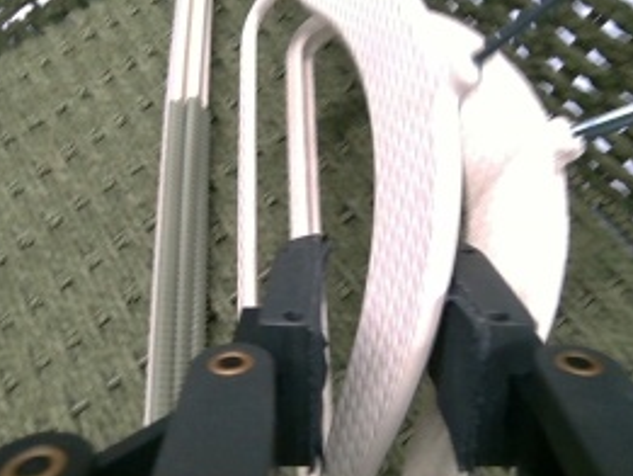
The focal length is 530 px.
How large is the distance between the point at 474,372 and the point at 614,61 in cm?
11.8

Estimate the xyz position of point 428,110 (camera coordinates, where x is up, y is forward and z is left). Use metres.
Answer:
(0.020, 0.085, -0.018)

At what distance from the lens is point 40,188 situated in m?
0.219

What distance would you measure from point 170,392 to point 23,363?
0.190ft

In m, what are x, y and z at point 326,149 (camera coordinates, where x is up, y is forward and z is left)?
(0.035, 0.210, -0.004)

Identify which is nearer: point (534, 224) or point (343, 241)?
point (534, 224)

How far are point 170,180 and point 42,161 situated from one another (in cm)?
6.1

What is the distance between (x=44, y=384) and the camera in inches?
7.28

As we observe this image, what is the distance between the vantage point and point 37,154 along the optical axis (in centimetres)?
22.7

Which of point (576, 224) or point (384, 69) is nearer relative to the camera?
point (384, 69)

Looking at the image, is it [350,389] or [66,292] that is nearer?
[350,389]

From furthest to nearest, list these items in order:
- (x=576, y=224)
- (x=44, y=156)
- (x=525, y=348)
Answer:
(x=44, y=156), (x=576, y=224), (x=525, y=348)

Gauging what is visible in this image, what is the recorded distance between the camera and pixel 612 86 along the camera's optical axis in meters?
0.153

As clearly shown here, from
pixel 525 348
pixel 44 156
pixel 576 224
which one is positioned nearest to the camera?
pixel 525 348

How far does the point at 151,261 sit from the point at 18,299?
0.053 m

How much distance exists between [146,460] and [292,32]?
0.209 m

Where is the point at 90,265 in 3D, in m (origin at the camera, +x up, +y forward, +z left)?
(-0.011, 0.202, 0.087)

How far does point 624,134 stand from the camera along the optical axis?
0.534 feet

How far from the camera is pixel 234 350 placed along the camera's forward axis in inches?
2.92

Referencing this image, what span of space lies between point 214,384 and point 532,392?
42mm

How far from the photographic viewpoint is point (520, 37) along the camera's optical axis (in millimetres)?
174

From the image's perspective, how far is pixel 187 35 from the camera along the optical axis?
0.790 ft

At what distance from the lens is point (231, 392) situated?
0.066 metres
